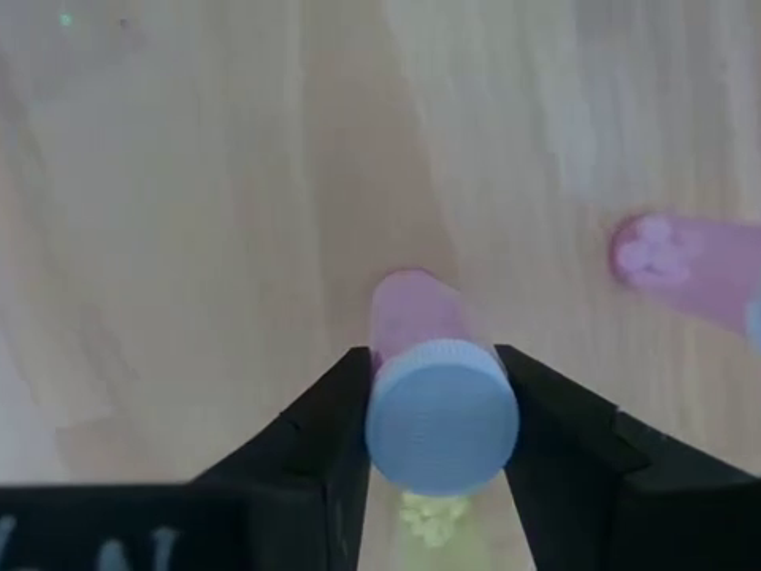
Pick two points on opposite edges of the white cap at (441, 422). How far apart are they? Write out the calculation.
True size ≈ 2.6 cm
Endpoints: (441, 340), (441, 495)
Size in the image = 495 − 340 = 155 px
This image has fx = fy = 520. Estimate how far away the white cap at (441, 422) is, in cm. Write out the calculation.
Depth = focal length × true size ÷ size in the image = 520 × 2.6 ÷ 155 = 8.7 cm
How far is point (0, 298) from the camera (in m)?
0.14
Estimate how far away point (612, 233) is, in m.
0.15
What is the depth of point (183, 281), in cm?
14.3
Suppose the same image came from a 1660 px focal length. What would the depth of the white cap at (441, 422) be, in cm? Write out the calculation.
Depth = focal length × true size ÷ size in the image = 1660 × 2.6 ÷ 155 = 27.8 cm
